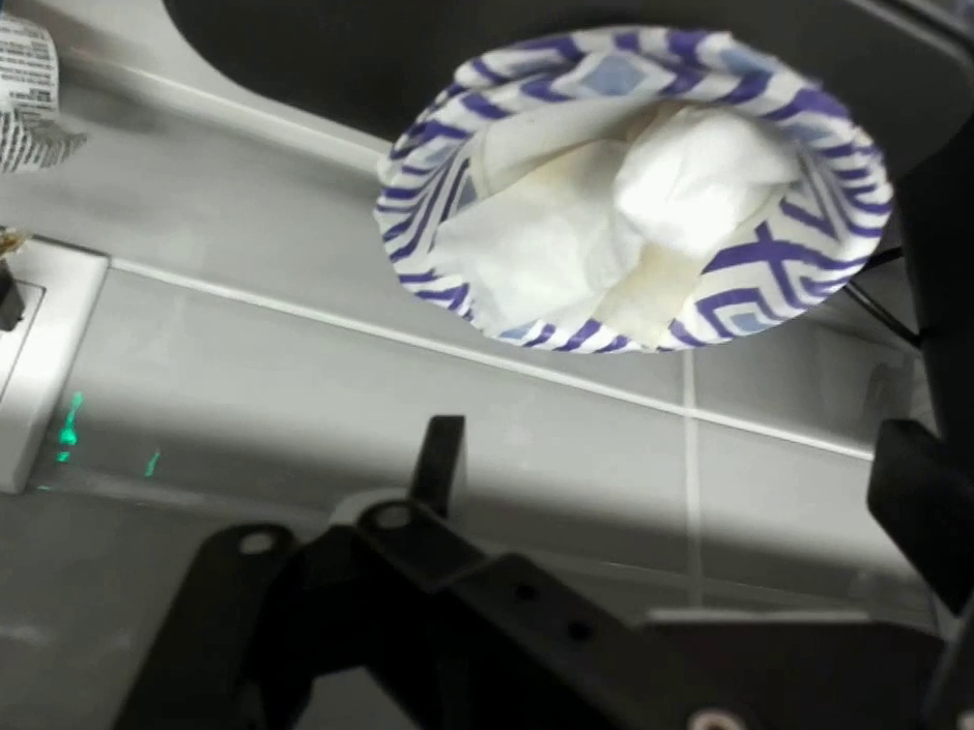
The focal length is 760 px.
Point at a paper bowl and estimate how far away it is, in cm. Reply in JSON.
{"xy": [771, 259], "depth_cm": 26.1}
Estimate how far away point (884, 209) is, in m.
0.211
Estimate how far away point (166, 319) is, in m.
0.360
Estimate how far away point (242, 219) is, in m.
0.396
